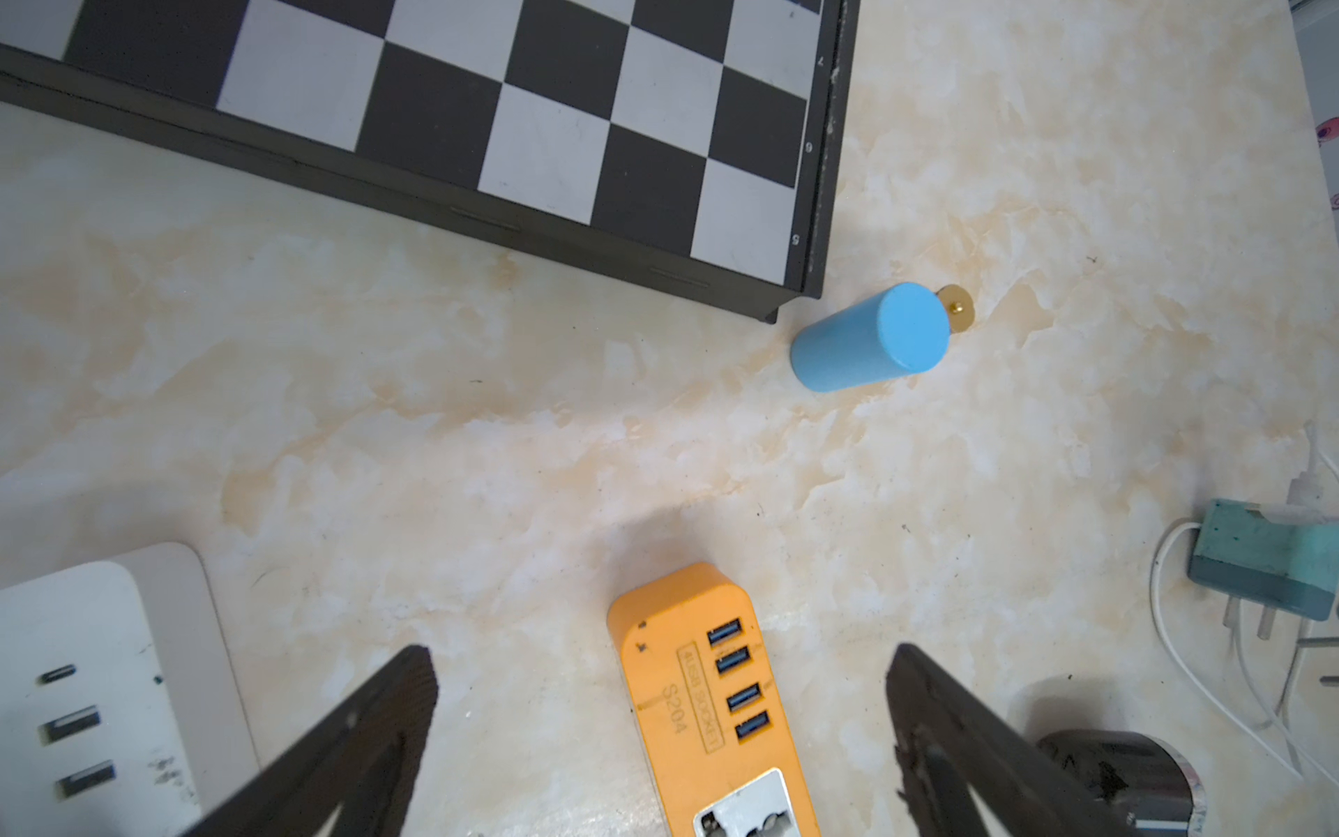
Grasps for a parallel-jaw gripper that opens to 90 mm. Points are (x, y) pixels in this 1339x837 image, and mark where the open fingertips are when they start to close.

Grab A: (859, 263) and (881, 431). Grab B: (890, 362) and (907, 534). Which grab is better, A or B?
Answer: A

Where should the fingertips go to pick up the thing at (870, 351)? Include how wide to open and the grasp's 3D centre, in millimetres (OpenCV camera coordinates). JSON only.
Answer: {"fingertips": [[838, 282], [877, 412]], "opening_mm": 51, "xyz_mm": [78, -23, 187]}

